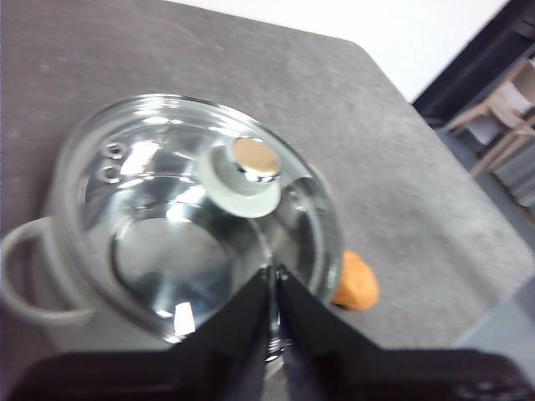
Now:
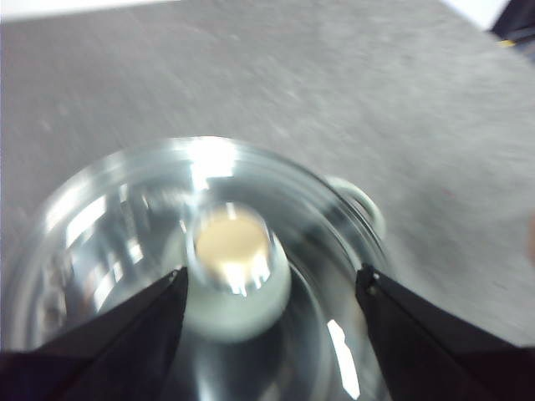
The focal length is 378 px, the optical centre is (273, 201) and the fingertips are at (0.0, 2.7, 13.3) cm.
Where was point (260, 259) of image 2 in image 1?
[269, 170]
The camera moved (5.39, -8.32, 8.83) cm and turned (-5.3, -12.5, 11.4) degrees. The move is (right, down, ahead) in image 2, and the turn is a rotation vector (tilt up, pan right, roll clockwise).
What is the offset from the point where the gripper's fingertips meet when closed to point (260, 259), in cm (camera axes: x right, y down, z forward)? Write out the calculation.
In image 1: (269, 170)
Lens distortion: small
With the camera's turn undone = (269, 170) rotated by (5.3, 12.5, -11.4) degrees = (343, 127)
Shift in y = 127 - 259 = -132 px
Pixels from centre = 127 - 201 = -74 px
Depth = (focal length * move down - pixels from centre * move ahead) / shift = (378 * (-8.32) - (-74) * 8.83) / (-132) = (-3144.96 - (-653.42)) / (-132) = -2491.54 / (-132) = 18.9 cm
Right of the camera = (x - centre x) * depth / focal length = (260 - 273) * 18.9 / 378 = -0.7 cm
Down from the camera = (y - centre y) * depth / focal length = (259 - 201) * 18.9 / 378 = 2.9 cm
From the fingertips = (right, down, depth) - fingertips = (-0.7, 2.9, 18.9) - (0.0, 2.7, 13.3) = (-0.7, 0.2, 5.6) cm
Between the fingers? no
